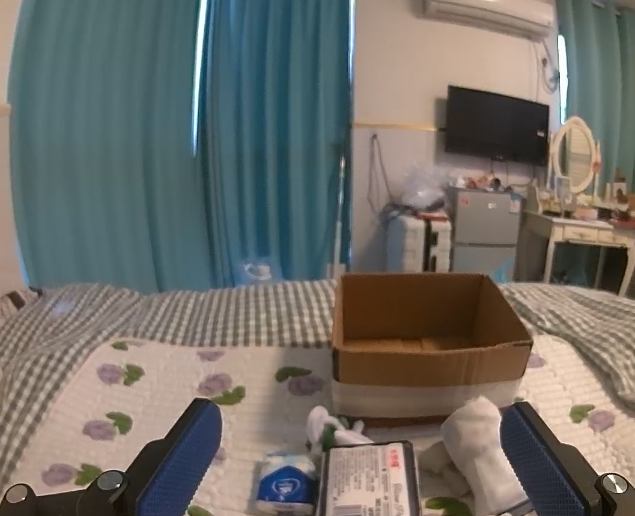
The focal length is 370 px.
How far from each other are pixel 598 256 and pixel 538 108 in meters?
1.064

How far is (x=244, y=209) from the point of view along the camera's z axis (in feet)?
7.327

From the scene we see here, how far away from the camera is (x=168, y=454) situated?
78 millimetres

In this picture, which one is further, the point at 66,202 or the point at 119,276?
the point at 119,276

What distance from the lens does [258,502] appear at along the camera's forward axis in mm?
260

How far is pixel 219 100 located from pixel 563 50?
7.235 feet

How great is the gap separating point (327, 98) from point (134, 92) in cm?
115.9

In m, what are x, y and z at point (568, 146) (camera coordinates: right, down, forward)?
(1.527, -0.754, 1.855)

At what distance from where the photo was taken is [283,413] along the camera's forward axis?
389 millimetres

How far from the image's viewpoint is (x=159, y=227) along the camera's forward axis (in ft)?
5.188

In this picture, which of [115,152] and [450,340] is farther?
[115,152]

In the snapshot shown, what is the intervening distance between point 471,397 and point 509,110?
2091 millimetres

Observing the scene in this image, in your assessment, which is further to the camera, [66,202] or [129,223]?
[129,223]

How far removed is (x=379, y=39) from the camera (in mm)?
1920

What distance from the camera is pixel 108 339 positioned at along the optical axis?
20.90 inches

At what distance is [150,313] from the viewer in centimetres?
65.5

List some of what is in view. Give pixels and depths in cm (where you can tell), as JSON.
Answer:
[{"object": "rolled white sock", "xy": [483, 455], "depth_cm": 22.8}, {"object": "small blue tissue packet", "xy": [283, 485], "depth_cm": 27.3}, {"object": "dark label", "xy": [367, 506], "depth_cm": 21.7}, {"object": "open cardboard box", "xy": [429, 346]}]

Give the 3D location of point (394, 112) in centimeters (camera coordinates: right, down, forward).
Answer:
(42.6, -85.8, 201.8)
